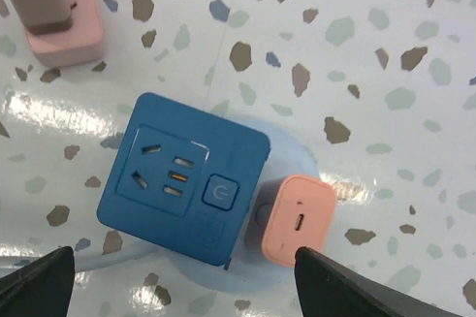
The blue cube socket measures 0.06 meters across.
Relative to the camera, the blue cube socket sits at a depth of 0.16 meters.
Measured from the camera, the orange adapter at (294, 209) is 0.17 meters away.
